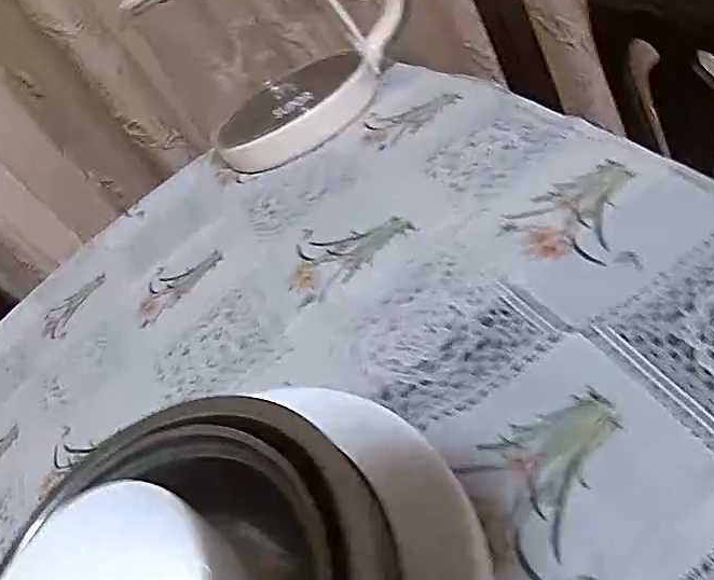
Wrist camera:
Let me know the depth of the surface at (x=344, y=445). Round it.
about 22 cm
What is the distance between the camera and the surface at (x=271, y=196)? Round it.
about 49 cm
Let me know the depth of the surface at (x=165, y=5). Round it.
about 52 cm
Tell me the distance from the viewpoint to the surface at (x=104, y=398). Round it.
about 41 cm
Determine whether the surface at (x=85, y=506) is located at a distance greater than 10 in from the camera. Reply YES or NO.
NO
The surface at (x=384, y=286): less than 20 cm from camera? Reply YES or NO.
NO
